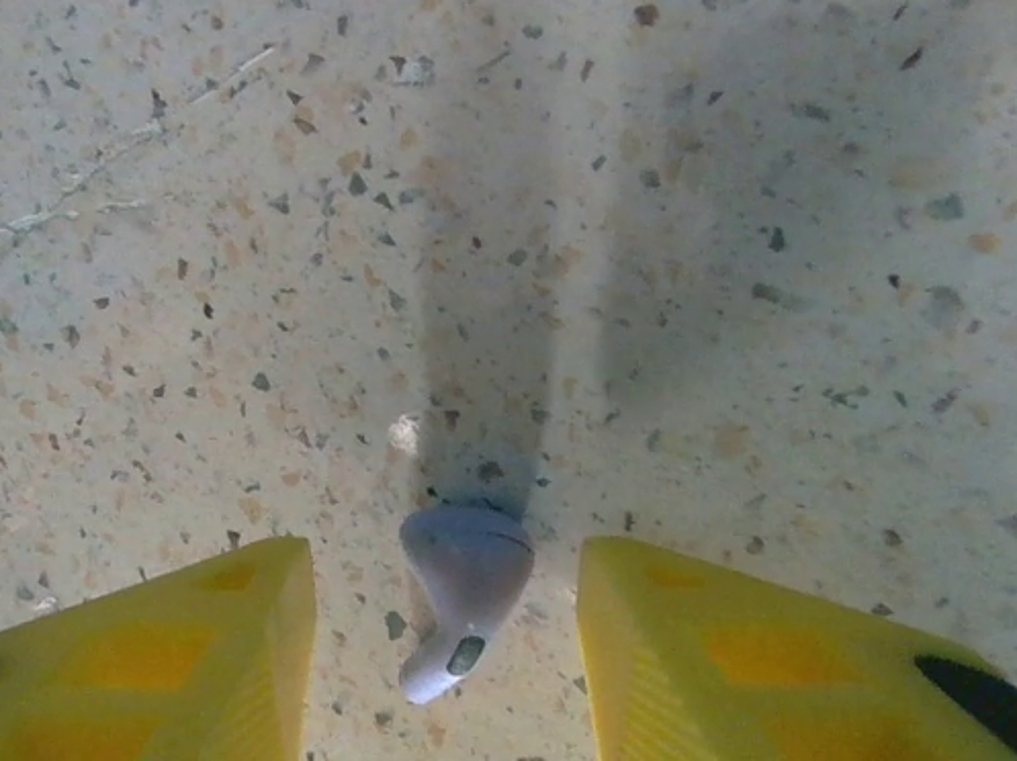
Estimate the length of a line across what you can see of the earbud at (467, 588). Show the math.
True size ≈ 2.0 cm
Edges: (467, 506), (467, 674)
Size in pixels = 674 - 506 = 168 px
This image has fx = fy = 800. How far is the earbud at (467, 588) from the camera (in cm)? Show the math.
Distance from the camera = focal length · true size / size in pixels = 800 · 2.0 / 168 = 9.5 cm
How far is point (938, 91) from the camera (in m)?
0.08
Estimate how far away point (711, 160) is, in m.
0.09
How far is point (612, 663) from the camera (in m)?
0.08
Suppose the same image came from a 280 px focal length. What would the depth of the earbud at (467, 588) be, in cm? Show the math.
Distance from the camera = focal length · true size / size in pixels = 280 · 2.0 / 168 = 3.3 cm
